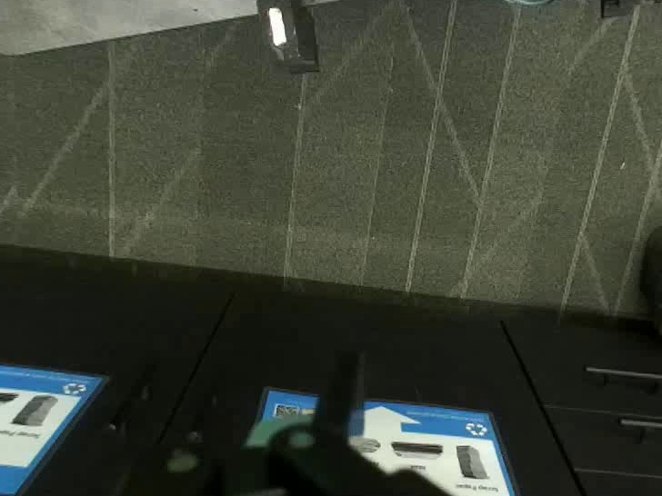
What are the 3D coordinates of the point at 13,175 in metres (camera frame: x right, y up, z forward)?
(-0.534, 0.121, 1.223)

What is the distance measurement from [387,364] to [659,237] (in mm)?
617

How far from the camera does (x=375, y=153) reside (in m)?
1.183

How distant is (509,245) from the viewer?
1.221m

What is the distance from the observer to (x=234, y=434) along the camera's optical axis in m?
0.738

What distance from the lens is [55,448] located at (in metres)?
0.691

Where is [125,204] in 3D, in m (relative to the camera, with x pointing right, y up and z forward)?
(-0.354, 0.074, 1.229)

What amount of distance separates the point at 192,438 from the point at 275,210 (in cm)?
56.7

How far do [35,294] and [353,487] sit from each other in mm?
1045

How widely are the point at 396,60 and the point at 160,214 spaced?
49.4 cm

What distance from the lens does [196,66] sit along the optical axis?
3.792ft

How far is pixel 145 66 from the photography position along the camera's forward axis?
45.68 inches

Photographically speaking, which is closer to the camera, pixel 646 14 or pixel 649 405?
pixel 649 405

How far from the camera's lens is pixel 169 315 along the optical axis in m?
1.019

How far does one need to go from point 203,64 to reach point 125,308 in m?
0.422

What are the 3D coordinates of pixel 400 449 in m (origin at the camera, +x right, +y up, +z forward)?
(0.078, -0.227, 0.736)

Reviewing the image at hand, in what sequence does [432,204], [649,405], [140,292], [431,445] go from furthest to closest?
[432,204] → [140,292] → [649,405] → [431,445]

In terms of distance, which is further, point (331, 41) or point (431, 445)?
point (331, 41)

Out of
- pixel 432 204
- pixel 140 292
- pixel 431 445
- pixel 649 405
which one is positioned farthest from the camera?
pixel 432 204

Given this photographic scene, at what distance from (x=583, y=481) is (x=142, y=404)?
50.3 centimetres

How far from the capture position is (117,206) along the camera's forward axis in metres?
1.231

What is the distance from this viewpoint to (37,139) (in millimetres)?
1204

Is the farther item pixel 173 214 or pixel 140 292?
pixel 173 214
